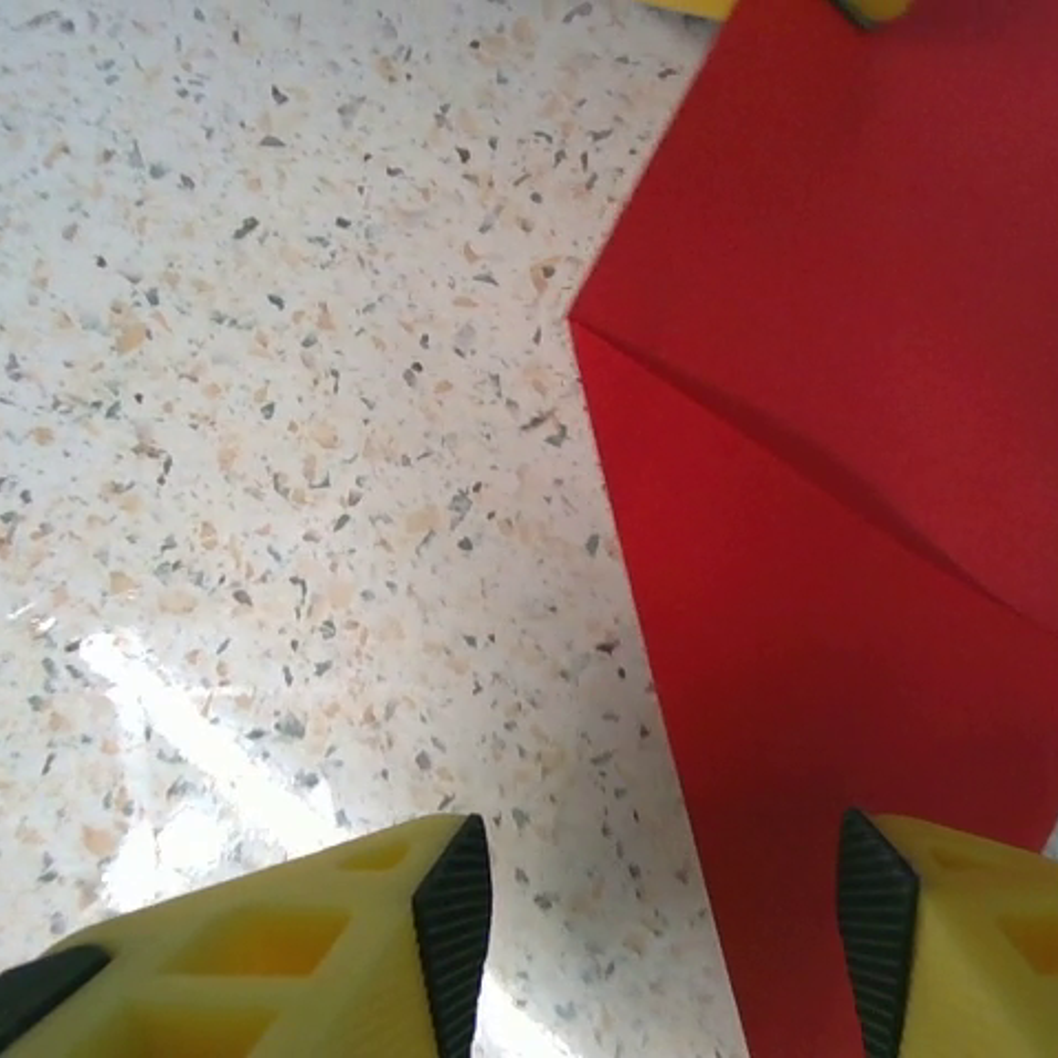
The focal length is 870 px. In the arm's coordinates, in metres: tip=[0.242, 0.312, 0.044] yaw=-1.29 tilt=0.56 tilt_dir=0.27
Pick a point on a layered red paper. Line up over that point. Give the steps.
Layered red paper: pixel (922, 301)
Going straight down, the gripper lands at: (662, 796)
Gap right in the image ≈ 0.040 m
Gap up in the image ≈ 0.074 m
Image right, in the arm's axes = (cos(yaw), sin(yaw)) = (cos(-1.29), sin(-1.29)) = (0.277, -0.961)
Image up, in the arm's axes = (-sin(yaw), cos(yaw)) = (0.961, 0.277)
Move = gap right × image right + gap up × image up = 0.040 × (0.277, -0.961) + 0.074 × (0.961, 0.277) = (0.082, -0.018) m
Target = tip + move = (0.242, 0.312) + (0.082, -0.018) = (0.324, 0.294) m
Distance to move = √(0.082² + (-0.018)²) = 0.084 m
Lined up to begin with (within 0.02 m)? 0.084 ≥ 0.02, so no
